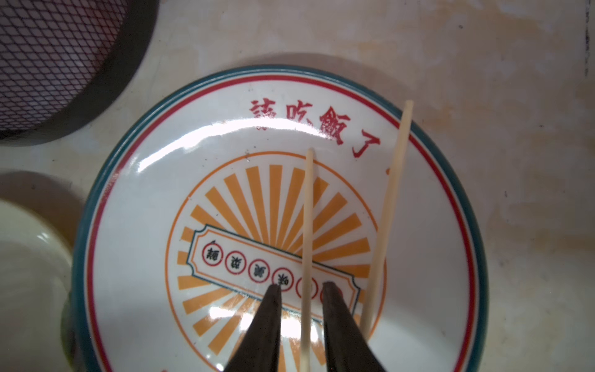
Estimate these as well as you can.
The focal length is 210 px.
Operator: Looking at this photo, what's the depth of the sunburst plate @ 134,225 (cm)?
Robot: That's 11.7 centimetres.
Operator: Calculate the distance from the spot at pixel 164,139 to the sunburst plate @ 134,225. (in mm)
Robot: They're about 49 millimetres apart.
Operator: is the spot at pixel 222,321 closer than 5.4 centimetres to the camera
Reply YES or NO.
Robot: NO
